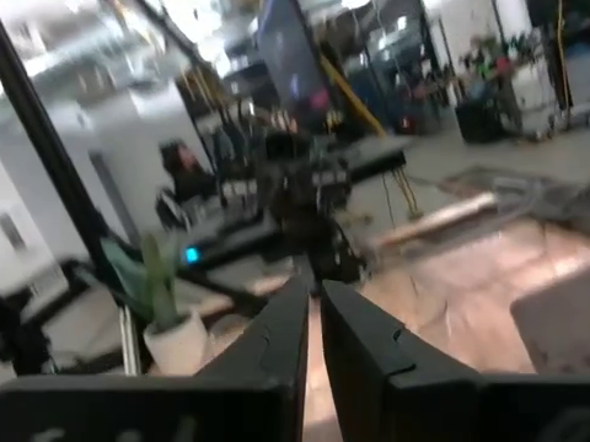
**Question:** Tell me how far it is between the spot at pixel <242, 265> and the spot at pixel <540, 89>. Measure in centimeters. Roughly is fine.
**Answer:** Looks like 405 centimeters.

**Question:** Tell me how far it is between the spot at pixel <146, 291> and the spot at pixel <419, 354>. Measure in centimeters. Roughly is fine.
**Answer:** Looks like 62 centimeters.

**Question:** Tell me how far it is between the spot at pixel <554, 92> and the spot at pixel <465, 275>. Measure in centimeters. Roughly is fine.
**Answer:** Looks like 417 centimeters.

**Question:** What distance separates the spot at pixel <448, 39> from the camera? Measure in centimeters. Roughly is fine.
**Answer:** The camera is 470 centimeters from the spot at pixel <448, 39>.

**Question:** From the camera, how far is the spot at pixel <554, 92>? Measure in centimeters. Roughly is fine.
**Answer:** It's about 389 centimeters away.

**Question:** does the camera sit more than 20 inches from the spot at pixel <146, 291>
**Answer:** Yes.

